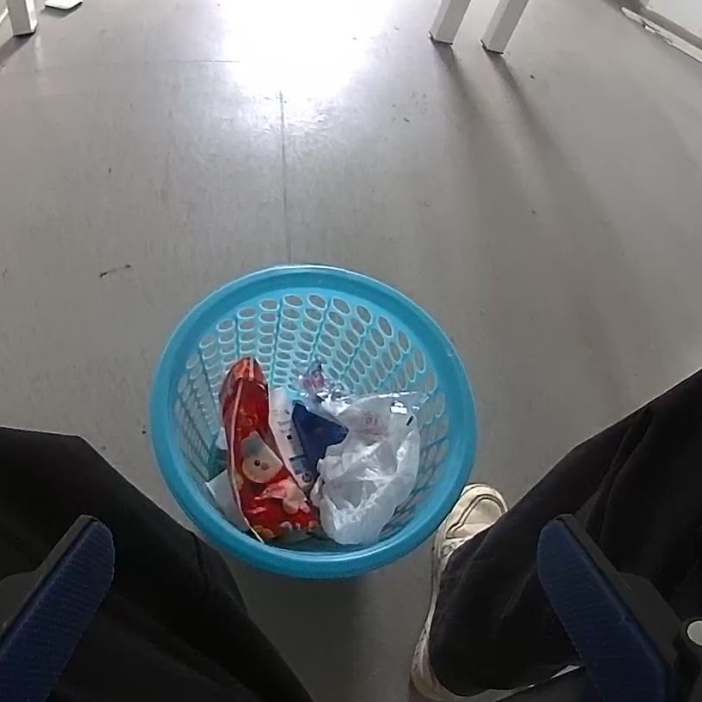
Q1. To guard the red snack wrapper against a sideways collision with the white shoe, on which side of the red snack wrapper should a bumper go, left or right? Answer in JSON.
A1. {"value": "right"}

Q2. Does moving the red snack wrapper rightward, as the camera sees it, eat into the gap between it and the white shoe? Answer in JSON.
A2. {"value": "yes"}

